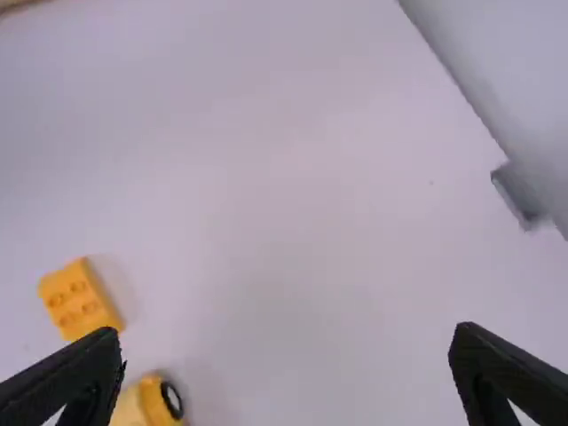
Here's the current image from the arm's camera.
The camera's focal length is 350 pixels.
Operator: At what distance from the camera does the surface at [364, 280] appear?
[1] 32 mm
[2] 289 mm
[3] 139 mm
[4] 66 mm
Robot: [2]
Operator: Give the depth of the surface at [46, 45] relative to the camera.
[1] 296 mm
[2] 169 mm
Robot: [1]
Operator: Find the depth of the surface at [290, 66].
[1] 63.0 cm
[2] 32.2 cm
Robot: [2]
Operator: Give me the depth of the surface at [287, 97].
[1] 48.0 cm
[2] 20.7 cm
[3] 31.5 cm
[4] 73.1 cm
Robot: [3]
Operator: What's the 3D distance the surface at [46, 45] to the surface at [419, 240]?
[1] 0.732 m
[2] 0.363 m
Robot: [2]
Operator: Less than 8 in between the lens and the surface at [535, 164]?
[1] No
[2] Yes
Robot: [1]
